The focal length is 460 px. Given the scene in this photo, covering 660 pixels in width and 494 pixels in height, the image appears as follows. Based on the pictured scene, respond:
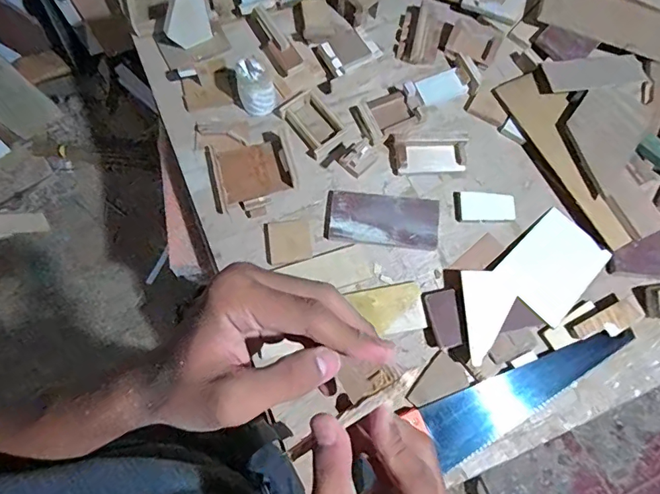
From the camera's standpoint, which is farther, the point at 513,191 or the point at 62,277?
the point at 62,277

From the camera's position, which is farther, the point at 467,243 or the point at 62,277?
the point at 62,277

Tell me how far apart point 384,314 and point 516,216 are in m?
0.302

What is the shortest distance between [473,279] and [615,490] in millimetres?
950

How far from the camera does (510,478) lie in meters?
1.254

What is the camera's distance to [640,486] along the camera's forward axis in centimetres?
126.6

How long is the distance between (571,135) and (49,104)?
1763 millimetres

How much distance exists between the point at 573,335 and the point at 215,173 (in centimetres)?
68.5

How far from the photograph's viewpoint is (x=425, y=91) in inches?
34.88

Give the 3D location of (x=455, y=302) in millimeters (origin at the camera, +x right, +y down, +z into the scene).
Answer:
(212, 95, 773)

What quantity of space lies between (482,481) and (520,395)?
634 mm

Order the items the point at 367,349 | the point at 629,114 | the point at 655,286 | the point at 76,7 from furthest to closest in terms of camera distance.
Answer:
the point at 76,7 → the point at 629,114 → the point at 655,286 → the point at 367,349

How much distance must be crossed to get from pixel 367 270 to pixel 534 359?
31.4 cm

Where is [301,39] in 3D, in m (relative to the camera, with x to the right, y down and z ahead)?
(-0.058, -0.427, 0.941)

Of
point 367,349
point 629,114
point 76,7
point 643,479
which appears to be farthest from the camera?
point 76,7

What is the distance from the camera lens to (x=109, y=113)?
1762mm

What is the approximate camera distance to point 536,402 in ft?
2.451

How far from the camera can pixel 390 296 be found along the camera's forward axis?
785 mm

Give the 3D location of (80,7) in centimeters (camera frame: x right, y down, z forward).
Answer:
(-86.7, -83.3, 158.6)

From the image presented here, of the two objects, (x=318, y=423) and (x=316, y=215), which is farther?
(x=316, y=215)

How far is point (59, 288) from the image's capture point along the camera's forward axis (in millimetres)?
1566

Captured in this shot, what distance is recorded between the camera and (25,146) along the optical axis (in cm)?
169.9

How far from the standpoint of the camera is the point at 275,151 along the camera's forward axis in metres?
0.842
